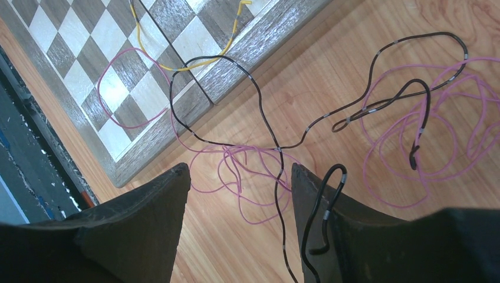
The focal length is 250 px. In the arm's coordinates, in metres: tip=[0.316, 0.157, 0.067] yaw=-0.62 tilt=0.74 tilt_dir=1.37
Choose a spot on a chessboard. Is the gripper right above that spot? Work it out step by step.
Chessboard: at (72, 32)
Where the gripper would land: (265, 148)
Gap right in the image ≈ -0.171 m
Gap up in the image ≈ 0.097 m
Image right, in the arm's axes = (cos(yaw), sin(yaw)) = (cos(-0.62), sin(-0.62)) = (0.814, -0.581)
Image up, in the arm's axes = (-sin(yaw), cos(yaw)) = (0.581, 0.814)
Move = gap right * image right + gap up * image up = -0.171 * (0.814, -0.581) + 0.097 * (0.581, 0.814) = (-0.083, 0.178) m
Target = tip + move = (0.316, 0.157) + (-0.083, 0.178) = (0.233, 0.335) m
Distance to move = sqrt((-0.083)^2 + 0.178^2) = 0.196 m
Lined up (within 0.02 m)? 0.196 >= 0.02, so no
